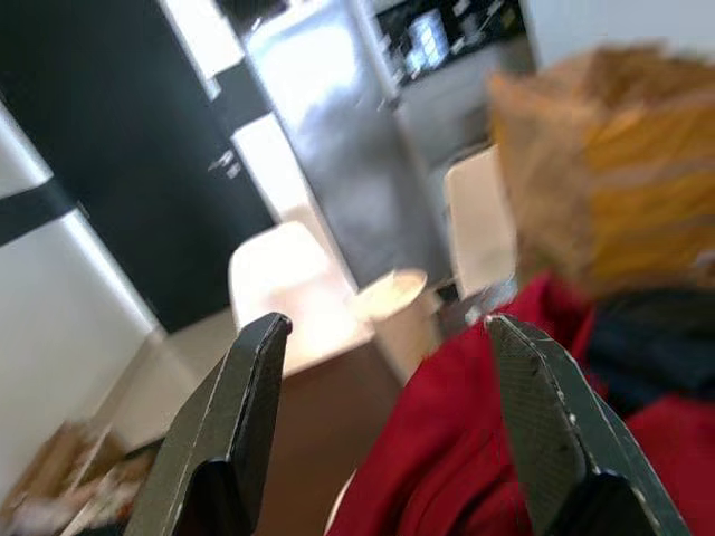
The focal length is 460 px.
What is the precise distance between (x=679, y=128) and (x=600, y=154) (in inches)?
1.93

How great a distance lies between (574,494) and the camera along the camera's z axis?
0.068 metres

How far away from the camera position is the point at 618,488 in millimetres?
64

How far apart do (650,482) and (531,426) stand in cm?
2.4

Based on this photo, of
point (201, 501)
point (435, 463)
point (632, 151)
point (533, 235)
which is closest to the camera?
point (201, 501)

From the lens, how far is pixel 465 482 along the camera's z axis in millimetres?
161

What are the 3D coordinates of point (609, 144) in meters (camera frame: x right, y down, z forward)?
(0.179, -0.085, 0.324)

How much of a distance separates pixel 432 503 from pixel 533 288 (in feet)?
0.327

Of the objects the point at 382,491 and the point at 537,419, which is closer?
the point at 537,419

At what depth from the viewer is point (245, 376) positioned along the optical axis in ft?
0.261

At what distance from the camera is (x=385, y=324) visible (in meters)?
0.549

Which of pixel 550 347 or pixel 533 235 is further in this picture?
pixel 533 235

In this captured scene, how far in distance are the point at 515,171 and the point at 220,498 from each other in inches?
17.45

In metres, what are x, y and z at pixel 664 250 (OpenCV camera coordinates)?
(0.238, -0.010, 0.352)

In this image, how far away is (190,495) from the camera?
0.062m

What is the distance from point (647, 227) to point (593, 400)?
329mm

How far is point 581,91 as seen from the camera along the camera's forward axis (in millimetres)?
470

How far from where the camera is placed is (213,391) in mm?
77

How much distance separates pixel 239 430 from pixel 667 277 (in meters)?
0.399

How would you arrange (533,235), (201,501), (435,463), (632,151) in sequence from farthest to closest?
1. (533,235)
2. (632,151)
3. (435,463)
4. (201,501)

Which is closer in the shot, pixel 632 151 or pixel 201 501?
pixel 201 501

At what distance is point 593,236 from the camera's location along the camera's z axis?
0.366 meters

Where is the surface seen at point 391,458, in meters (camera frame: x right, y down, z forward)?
(0.013, 0.080, 0.186)
